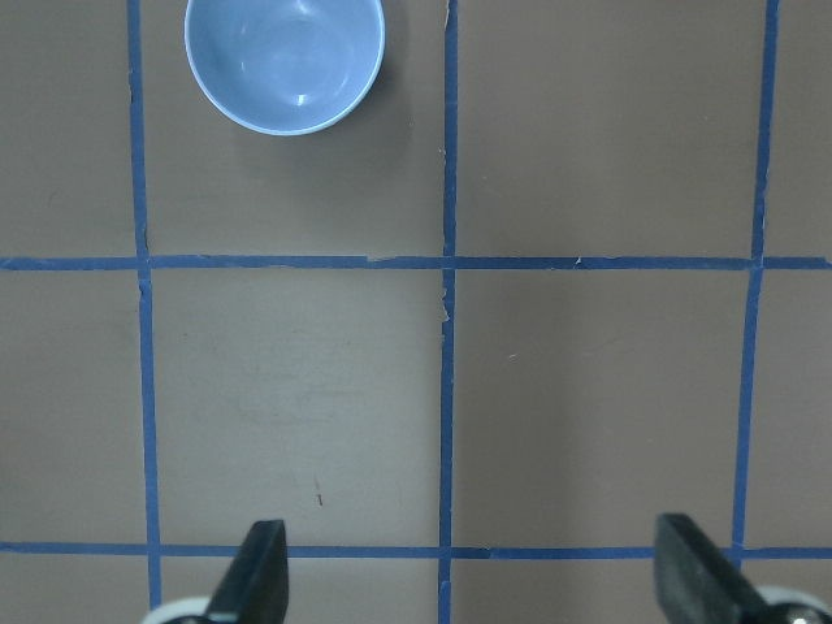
how far left right up down to get on the blue bowl at (285, 57)
1. left: 0.116 metres; up: 0.216 metres 2. right: 0.116 metres; up: 0.216 metres 3. left: 0.116 metres; down: 0.216 metres 4. right: 0.116 metres; down: 0.216 metres
1. left: 0.116 metres; up: 0.216 metres
What is the depth gap between the gripper fingertips and the blue bowl at (285, 57), along the approach direction only?
1. 0.764 metres 2. 0.495 metres 3. 0.207 metres 4. 0.320 metres
4. 0.320 metres
